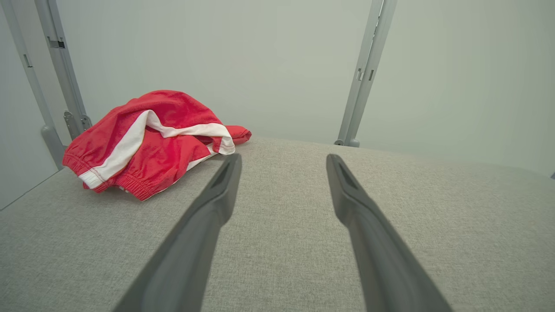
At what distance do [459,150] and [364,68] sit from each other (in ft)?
1.755

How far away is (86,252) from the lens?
8.15 inches

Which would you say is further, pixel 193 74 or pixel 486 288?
pixel 193 74

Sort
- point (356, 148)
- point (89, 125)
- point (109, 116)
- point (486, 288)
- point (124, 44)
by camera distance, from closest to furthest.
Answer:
point (486, 288)
point (109, 116)
point (356, 148)
point (124, 44)
point (89, 125)

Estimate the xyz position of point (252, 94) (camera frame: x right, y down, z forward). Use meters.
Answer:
(-0.087, -0.192, 0.741)

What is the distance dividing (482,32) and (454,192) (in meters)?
0.623

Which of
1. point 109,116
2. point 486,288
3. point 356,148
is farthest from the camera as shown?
point 356,148

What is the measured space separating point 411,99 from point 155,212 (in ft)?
2.723

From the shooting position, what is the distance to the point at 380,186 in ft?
1.114

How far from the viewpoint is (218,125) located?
352 millimetres

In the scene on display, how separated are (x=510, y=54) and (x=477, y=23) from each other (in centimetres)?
17.3

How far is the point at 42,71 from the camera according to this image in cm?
62.4

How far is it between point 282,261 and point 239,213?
8.0 centimetres

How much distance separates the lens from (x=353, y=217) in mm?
77

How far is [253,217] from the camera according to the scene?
262 millimetres

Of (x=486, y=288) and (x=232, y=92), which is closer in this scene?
(x=486, y=288)

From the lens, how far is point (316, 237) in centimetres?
24.7

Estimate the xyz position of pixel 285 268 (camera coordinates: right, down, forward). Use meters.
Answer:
(0.008, 0.121, 0.213)

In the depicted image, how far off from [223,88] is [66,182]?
52.2 cm

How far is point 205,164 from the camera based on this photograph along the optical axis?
35.2 cm

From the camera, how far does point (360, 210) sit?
7.5cm

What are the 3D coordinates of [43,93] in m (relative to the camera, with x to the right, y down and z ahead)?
(-0.743, -0.176, 0.634)
